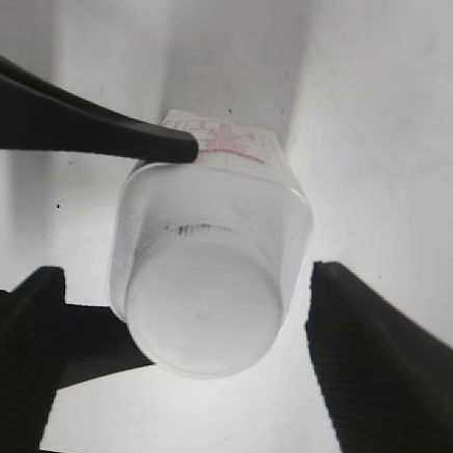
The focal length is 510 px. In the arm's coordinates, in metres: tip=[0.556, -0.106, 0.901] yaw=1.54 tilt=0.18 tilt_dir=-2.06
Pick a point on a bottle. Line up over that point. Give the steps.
Bottle: pixel (213, 231)
Spot straight below the gripper: (189, 301)
Error right in the picture ~ 0.005 m
Error up in the picture ~ 0.014 m
Picture right, in the arm's axes = (cos(yaw), sin(yaw)) = (cos(1.54), sin(1.54)) = (0.031, 1.000)
Picture up, in the arm's axes = (-sin(yaw), cos(yaw)) = (-1.000, 0.031)
Move = error right * picture right + error up * picture up = 0.005 * (0.031, 1.000) + 0.014 * (-1.000, 0.031) = (-0.014, 0.005) m
Target = tip + move = (0.556, -0.106) + (-0.014, 0.005) = (0.542, -0.101) m
Length of the move = sqrt((-0.014)**2 + 0.005**2) = 0.015 m
Lined up to begin with (within 0.02 m)? 0.015 < 0.02, so yes
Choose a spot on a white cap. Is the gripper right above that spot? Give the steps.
White cap: pixel (204, 302)
Spot straight below the gripper: (189, 301)
Error right in the picture ~ 0.003 m
Error up in the picture ~ 0.000 m
Picture right, in the arm's axes = (cos(yaw), sin(yaw)) = (cos(1.54), sin(1.54)) = (0.031, 1.000)
Picture up, in the arm's axes = (-sin(yaw), cos(yaw)) = (-1.000, 0.031)
Move = error right * picture right + error up * picture up = 0.003 * (0.031, 1.000) + 0.000 * (-1.000, 0.031) = (0.000, 0.003) m
Target = tip + move = (0.556, -0.106) + (0.000, 0.003) = (0.556, -0.103) m
Length of the move = sqrt(0.000**2 + 0.003**2) = 0.003 m
Lined up (within 0.02 m)? 0.003 < 0.02, so yes
